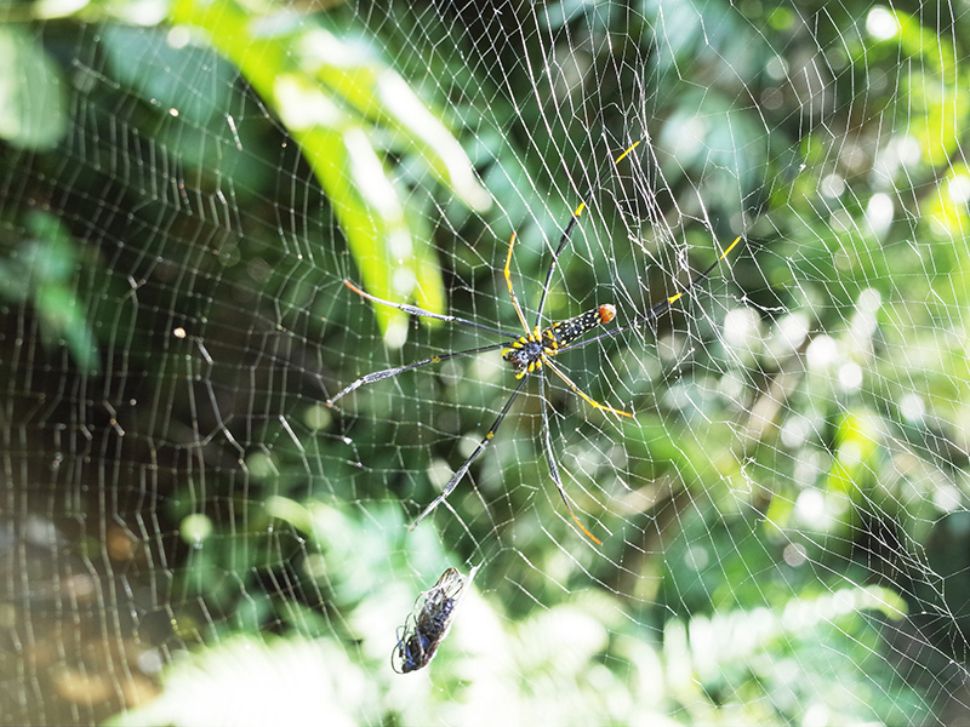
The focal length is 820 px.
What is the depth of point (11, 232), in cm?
37.4
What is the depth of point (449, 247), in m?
0.36
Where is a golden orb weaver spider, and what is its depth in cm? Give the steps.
Pixel: (526, 353)
Endpoints: (326, 404), (737, 240)
Size in the image = sqrt((737 - 326)^2 + (404 - 240)^2) = 443 px
Actual size: about 15.0 cm
Depth = focal length * actual size / size in the image = 820 * 15.0 / 443 = 27.8 cm
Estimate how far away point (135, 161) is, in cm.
37.0
